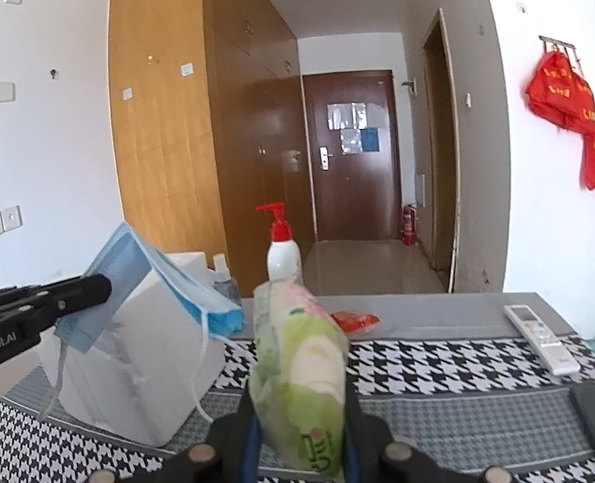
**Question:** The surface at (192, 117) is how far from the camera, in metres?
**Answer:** around 1.473 metres

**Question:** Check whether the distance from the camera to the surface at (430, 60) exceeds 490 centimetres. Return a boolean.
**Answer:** false

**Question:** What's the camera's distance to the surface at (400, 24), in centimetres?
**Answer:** around 309.3 centimetres

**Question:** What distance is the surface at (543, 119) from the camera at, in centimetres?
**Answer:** around 106.2 centimetres

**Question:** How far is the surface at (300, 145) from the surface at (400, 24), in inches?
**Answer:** around 73.9 inches

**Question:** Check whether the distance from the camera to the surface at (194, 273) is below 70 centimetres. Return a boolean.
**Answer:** true

